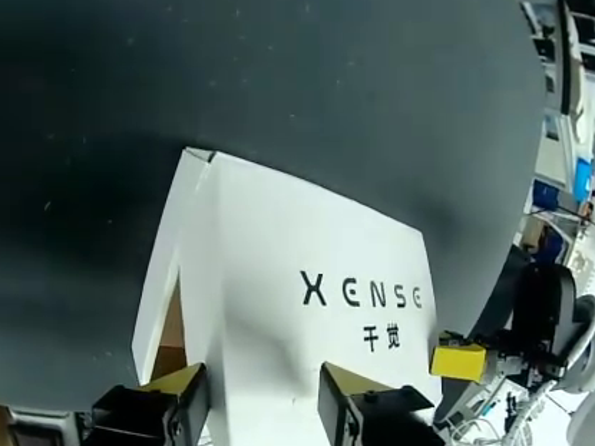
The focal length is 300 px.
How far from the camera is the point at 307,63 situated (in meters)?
0.183

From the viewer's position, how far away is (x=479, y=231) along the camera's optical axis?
1.343 ft

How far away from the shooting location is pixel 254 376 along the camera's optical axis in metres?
0.112

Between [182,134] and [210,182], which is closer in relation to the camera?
[210,182]

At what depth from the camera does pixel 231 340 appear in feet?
0.365

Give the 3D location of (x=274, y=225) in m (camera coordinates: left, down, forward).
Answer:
(0.011, 0.001, 0.143)

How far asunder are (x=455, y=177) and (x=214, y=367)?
32.5 centimetres

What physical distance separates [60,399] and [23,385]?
0.034 meters

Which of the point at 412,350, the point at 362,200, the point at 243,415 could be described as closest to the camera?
the point at 243,415

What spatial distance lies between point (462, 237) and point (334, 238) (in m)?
0.296

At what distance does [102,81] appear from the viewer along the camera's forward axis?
0.122m

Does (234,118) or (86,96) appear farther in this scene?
(234,118)

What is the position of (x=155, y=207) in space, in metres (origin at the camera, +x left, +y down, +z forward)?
(0.081, -0.011, 0.160)

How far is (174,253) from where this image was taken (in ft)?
0.472

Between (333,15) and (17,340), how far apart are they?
31.5 centimetres

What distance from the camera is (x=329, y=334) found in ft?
0.482

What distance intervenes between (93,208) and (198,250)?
0.071m

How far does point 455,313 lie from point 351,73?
1.427 feet

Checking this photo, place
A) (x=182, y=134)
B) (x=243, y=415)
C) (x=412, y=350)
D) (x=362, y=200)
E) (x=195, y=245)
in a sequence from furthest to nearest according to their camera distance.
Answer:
(x=362, y=200), (x=412, y=350), (x=182, y=134), (x=195, y=245), (x=243, y=415)

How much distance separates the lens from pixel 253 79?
16.8cm

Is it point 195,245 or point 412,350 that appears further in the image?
point 412,350

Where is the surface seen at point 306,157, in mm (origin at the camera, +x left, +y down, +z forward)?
(-6, -46, 205)

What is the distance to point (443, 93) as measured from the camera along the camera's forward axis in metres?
0.268
